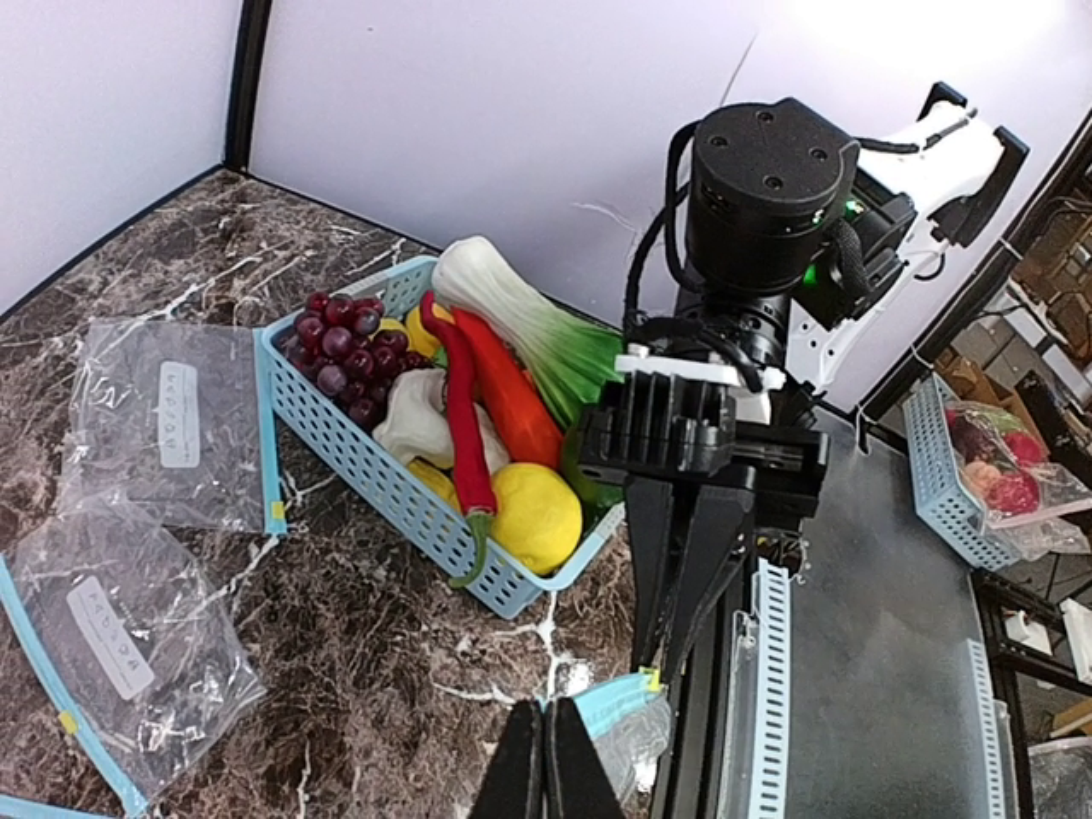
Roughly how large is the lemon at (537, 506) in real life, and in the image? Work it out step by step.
Real span ≈ 7.3 cm
Edge pixels: (537, 464), (537, 574)
Span in the image = 574 - 464 = 110 px
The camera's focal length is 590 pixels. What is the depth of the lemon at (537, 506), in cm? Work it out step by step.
Depth = focal length · real span / span in the image = 590 · 7.3 / 110 = 39.2 cm
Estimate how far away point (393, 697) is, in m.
0.355
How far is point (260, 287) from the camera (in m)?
0.565
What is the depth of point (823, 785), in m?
0.394
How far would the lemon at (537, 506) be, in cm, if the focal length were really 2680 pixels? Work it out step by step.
Depth = focal length · real span / span in the image = 2680 · 7.3 / 110 = 177.9 cm
